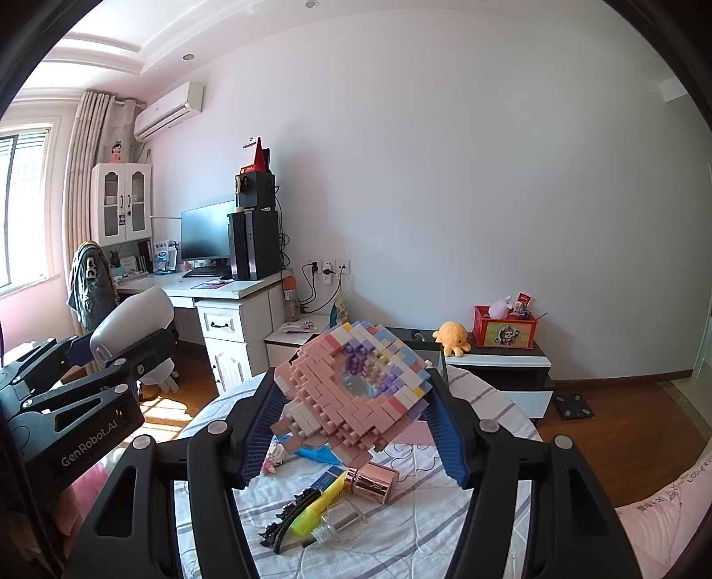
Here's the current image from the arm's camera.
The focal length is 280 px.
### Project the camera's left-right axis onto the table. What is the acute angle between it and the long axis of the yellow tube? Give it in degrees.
56

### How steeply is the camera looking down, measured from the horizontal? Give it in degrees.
15

